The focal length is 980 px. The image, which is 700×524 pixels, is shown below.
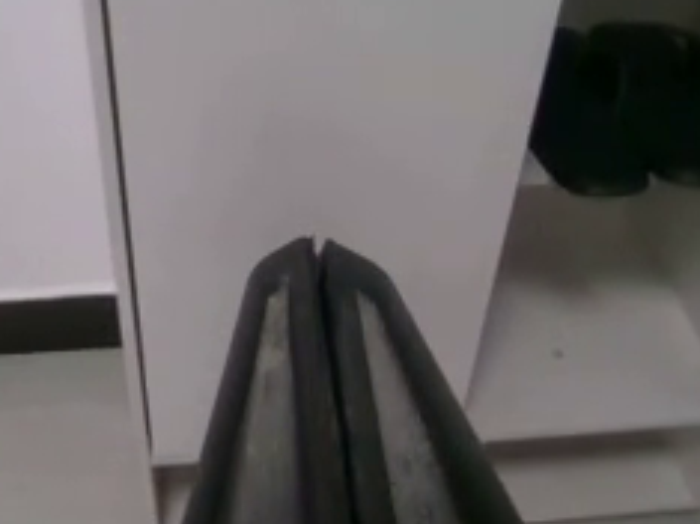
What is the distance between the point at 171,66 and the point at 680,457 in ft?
2.040

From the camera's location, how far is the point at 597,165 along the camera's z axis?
2.223 ft

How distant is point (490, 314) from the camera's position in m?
0.863

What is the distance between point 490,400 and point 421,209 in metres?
0.256

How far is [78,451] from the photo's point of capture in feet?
2.871

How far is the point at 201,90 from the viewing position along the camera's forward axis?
503 mm

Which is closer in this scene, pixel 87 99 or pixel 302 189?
pixel 302 189

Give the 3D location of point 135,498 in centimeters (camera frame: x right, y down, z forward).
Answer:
(-19.3, 21.1, 84.4)

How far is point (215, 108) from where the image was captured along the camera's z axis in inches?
20.14

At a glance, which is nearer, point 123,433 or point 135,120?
point 135,120

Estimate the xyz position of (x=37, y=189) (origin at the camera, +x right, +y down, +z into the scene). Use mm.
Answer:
(-278, -65, 839)

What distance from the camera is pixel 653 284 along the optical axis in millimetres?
908

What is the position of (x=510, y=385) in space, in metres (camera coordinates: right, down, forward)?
(0.127, 0.102, 0.812)

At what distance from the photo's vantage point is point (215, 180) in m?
0.543

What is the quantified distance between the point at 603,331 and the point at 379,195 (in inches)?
14.11

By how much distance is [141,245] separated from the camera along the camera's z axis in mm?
559

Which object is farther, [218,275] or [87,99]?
[87,99]

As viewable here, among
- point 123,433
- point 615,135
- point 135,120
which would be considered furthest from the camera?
point 123,433

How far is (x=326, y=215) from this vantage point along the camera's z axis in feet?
1.899

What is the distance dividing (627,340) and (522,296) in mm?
94

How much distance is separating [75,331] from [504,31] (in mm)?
579

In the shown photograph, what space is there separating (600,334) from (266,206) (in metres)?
0.403

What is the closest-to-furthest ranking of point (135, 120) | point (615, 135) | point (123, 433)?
1. point (135, 120)
2. point (615, 135)
3. point (123, 433)
